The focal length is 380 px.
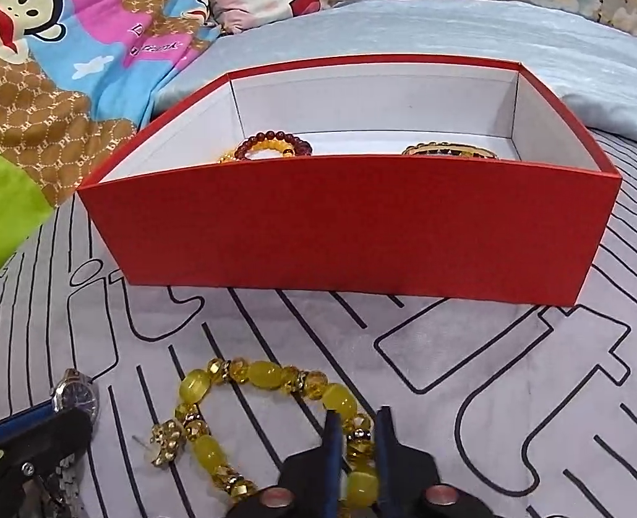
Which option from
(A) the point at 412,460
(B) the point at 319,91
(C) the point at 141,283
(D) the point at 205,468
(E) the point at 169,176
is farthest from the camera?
(B) the point at 319,91

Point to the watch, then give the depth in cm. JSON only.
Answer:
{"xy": [75, 396], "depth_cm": 13.5}

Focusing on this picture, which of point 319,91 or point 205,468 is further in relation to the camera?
point 319,91

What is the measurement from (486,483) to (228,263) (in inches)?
5.32

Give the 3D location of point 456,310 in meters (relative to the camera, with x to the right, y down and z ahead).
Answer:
(0.056, 0.020, 0.148)

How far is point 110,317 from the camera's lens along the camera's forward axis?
0.599 feet

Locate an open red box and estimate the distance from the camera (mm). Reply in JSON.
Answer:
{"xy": [346, 228], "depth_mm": 140}

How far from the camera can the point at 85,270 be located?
0.725 feet

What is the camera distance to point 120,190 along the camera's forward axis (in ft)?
0.493

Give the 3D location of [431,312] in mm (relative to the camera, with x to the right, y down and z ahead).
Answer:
(46, 21, 149)

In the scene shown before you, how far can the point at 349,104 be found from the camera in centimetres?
28.3

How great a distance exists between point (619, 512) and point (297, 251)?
155 millimetres

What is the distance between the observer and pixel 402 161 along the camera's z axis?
0.381ft

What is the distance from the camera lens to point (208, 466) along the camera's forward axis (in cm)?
11.3

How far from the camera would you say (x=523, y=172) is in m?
0.107

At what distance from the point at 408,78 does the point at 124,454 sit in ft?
0.941

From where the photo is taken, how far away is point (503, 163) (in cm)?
10.7

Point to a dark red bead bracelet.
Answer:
[273,143]

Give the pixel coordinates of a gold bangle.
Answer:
(449, 151)

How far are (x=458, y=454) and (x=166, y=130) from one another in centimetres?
23.5

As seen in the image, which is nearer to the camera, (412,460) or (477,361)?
(412,460)
